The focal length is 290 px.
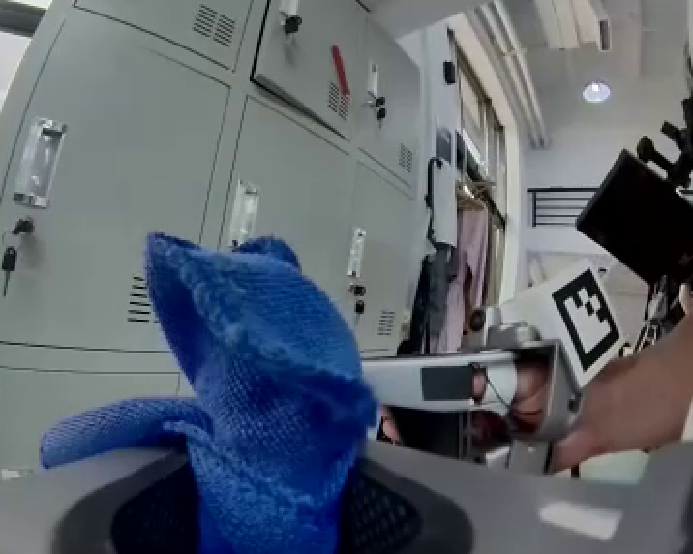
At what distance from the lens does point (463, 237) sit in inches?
57.05

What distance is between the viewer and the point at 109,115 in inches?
10.06

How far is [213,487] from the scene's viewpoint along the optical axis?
6.5 centimetres

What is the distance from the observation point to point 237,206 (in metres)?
0.416

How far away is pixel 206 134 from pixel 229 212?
0.122m

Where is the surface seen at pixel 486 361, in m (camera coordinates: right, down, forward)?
(0.073, 0.041, 0.150)

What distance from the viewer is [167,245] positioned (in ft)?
0.229

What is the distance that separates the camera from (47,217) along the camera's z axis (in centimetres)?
21.1

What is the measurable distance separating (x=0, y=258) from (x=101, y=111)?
0.222m

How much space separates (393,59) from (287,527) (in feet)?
3.322

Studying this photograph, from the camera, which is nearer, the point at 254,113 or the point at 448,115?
the point at 254,113

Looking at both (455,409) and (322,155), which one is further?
(322,155)

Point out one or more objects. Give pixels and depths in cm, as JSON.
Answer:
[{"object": "blue cloth", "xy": [250, 401], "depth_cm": 6.9}]

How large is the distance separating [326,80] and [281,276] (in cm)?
61.8

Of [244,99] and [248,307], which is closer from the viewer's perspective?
[248,307]

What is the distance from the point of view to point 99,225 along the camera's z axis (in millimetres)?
262

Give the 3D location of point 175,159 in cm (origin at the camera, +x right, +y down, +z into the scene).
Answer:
(-22.2, -16.5, 33.2)

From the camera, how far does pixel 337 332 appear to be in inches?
3.47
